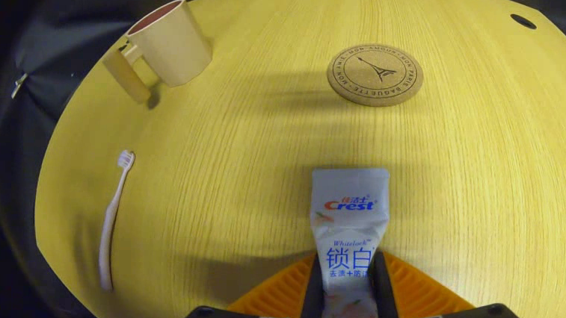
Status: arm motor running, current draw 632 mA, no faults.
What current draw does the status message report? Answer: The reported current draw is 632 mA.
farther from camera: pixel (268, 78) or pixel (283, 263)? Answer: Pixel (268, 78)
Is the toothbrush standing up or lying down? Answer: The toothbrush is lying down flat.
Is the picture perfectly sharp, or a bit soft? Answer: The picture is a bit soft, with fine details slightly blurred.
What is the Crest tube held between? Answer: The gripper's orange and black fingers
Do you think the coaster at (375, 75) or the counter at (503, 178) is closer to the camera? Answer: The counter
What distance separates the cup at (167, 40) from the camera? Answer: 8.1 inches
